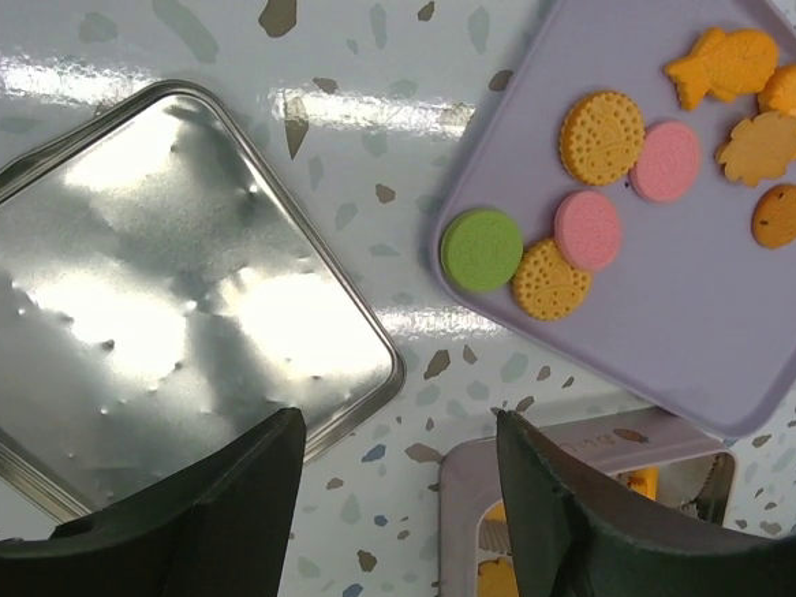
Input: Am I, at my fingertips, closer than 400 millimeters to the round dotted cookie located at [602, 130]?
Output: Yes.
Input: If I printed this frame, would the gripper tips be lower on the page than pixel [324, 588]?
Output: No.
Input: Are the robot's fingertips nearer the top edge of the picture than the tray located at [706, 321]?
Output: No.
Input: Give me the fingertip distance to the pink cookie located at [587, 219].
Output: About 191 millimeters.
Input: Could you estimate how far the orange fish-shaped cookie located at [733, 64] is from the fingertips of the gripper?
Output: About 278 millimeters.
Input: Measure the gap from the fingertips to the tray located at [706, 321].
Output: About 288 millimeters.
